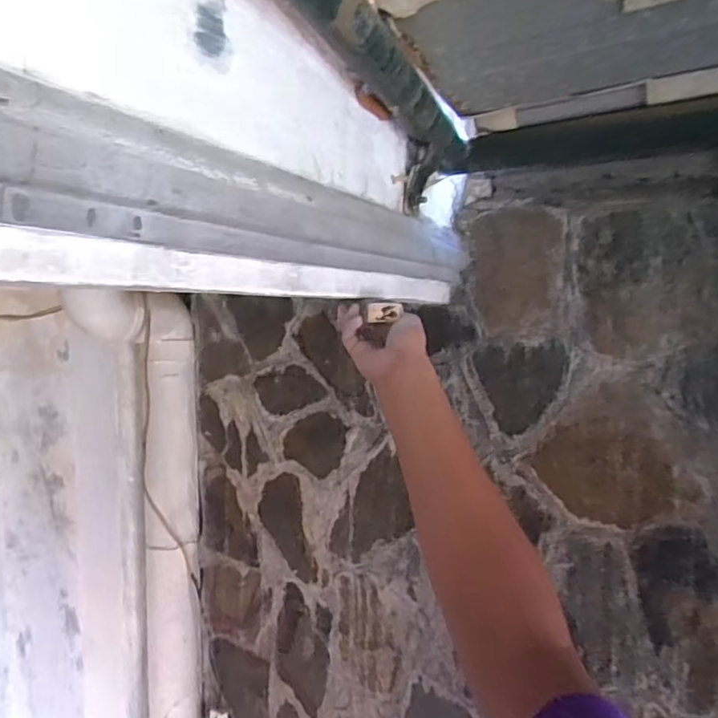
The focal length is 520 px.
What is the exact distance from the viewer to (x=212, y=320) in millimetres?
1058

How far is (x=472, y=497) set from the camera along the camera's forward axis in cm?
43.5

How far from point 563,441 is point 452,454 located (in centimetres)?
35.8

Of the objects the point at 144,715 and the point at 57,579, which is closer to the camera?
the point at 144,715

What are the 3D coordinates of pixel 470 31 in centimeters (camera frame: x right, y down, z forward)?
(9.9, -29.2, 45.7)

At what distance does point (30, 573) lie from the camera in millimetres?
1563

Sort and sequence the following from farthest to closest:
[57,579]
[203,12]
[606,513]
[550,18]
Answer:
[57,579] > [606,513] > [550,18] > [203,12]

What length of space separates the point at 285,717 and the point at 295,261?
1006 millimetres

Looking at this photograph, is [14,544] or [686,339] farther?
[14,544]

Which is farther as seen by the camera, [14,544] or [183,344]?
[14,544]

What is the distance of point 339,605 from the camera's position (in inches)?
38.27

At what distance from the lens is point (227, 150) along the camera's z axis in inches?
14.41

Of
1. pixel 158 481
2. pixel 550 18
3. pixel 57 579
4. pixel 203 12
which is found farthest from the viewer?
pixel 57 579

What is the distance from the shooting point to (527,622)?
1.218 feet

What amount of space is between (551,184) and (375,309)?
381mm

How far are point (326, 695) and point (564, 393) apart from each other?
0.728 m

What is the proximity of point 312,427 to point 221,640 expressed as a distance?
0.548m

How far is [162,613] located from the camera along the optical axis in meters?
1.120

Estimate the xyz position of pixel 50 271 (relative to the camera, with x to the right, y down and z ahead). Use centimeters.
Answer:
(-16.4, -4.7, 26.9)

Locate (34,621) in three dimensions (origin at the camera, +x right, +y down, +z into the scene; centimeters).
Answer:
(-99.3, 79.9, 159.3)

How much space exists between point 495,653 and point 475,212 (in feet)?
1.957

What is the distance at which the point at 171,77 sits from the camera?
32.6 cm

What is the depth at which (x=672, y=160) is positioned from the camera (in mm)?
652
